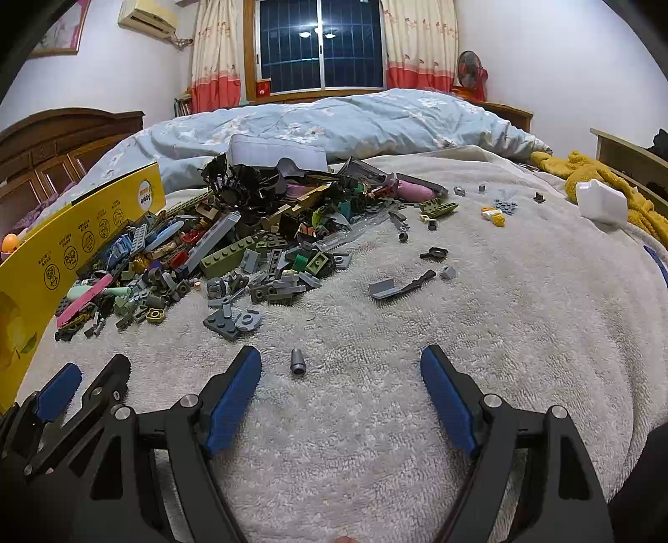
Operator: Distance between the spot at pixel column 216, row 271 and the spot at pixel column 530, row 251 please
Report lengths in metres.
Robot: 0.26 m.
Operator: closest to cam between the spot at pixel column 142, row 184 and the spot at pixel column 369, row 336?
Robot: The spot at pixel column 369, row 336.
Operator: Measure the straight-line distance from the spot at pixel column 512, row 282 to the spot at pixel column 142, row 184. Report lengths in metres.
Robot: 0.52 m.
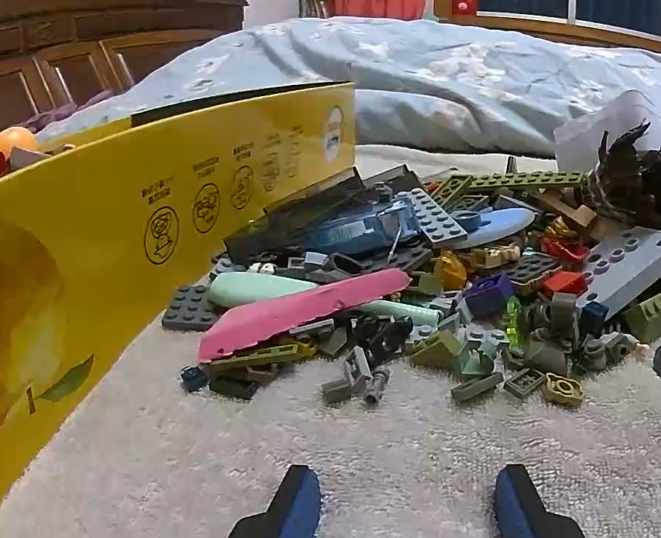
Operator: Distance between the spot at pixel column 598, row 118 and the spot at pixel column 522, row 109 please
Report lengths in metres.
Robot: 0.31 m.
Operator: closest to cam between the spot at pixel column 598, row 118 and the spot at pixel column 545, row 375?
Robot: The spot at pixel column 545, row 375.
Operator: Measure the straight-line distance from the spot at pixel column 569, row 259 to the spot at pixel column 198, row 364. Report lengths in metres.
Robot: 0.16 m.
